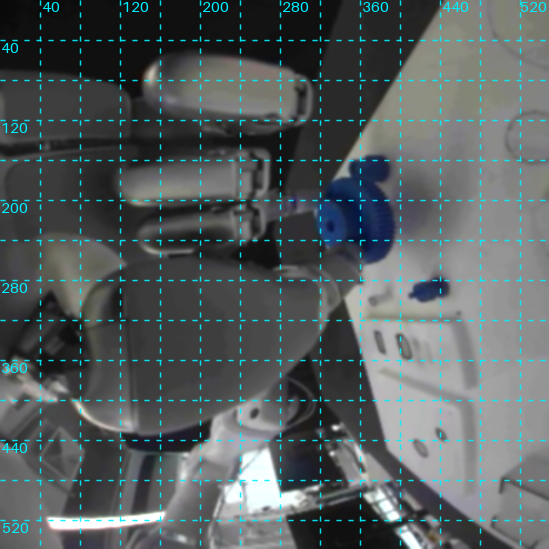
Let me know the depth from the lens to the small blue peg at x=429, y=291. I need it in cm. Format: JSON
{"value_cm": 12.3}
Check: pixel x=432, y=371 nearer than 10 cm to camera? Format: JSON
{"value": false}
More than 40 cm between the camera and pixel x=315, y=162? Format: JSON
{"value": false}
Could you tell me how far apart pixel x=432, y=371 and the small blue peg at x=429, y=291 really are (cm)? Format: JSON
{"value_cm": 7.0}
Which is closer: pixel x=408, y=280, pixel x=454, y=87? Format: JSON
{"value": "pixel x=454, y=87"}
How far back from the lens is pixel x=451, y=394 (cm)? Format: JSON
{"value_cm": 12.8}
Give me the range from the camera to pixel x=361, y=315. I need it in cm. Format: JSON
{"value_cm": 25.2}
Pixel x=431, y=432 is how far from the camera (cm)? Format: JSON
{"value_cm": 14.5}
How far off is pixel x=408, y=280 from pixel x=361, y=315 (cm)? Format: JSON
{"value_cm": 10.4}
